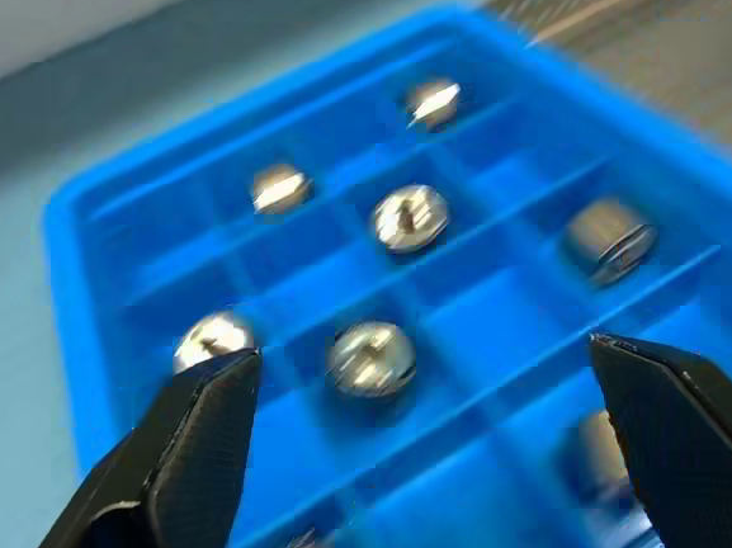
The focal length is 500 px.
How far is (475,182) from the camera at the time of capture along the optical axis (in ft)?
0.780

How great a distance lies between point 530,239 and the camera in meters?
0.201

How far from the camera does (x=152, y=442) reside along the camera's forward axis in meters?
0.066

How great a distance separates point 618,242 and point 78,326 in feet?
0.639

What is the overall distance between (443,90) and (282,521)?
0.198 meters

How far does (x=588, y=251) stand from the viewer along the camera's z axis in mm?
187

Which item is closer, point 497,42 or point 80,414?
point 80,414

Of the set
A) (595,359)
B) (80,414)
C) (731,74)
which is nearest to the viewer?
(595,359)

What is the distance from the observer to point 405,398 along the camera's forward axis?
181 millimetres

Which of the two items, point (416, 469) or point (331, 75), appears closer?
point (416, 469)

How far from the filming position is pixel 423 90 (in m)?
0.243

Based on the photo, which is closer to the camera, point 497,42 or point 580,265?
point 580,265

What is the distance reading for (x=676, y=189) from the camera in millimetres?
174

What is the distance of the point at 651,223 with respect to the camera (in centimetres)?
18.7

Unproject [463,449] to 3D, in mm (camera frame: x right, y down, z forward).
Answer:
(33, 60, 165)

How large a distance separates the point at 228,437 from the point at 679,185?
0.562ft

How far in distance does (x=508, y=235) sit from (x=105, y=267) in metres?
0.168

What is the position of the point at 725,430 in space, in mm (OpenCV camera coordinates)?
(48, 21, 64)

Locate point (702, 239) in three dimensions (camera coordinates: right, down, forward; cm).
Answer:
(11.9, -1.2, 17.2)

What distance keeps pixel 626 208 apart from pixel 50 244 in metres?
0.229

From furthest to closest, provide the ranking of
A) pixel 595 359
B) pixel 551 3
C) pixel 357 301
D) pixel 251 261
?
pixel 551 3, pixel 251 261, pixel 357 301, pixel 595 359

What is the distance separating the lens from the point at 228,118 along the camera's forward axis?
226mm
